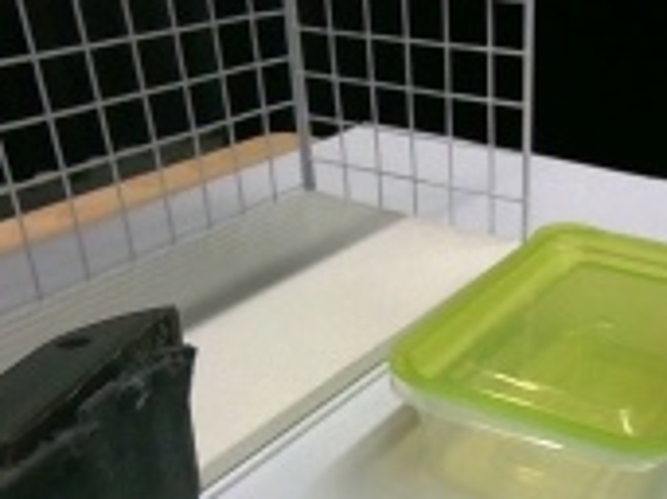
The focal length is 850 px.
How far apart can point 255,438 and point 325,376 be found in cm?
4.2

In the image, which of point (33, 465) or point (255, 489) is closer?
point (33, 465)

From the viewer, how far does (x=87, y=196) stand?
559mm

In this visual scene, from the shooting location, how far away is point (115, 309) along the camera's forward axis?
16.31 inches

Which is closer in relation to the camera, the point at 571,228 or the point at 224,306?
the point at 571,228

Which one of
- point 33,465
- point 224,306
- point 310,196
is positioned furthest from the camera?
point 310,196

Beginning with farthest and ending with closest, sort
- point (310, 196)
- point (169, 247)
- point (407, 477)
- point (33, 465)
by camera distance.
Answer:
1. point (310, 196)
2. point (169, 247)
3. point (407, 477)
4. point (33, 465)

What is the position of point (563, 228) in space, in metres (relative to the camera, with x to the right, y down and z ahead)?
(0.100, -0.010, 0.362)

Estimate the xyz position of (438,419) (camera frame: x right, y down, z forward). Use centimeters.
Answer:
(3.7, 5.9, 29.2)

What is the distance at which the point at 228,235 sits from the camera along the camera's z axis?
48.7 centimetres

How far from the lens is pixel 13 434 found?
0.072m

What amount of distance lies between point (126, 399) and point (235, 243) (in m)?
0.391

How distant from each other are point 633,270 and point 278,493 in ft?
0.554

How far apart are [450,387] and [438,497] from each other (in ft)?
0.152

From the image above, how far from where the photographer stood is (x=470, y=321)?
0.315m

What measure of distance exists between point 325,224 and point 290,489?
212mm

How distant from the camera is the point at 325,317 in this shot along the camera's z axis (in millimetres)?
392

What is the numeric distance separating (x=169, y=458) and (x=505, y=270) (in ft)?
0.864

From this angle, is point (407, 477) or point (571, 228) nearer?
point (407, 477)

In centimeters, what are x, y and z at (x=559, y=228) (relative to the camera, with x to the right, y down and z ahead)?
(9.8, -1.0, 36.2)

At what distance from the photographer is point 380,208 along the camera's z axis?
509 millimetres

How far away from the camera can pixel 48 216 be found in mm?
526

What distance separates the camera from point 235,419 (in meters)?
0.325
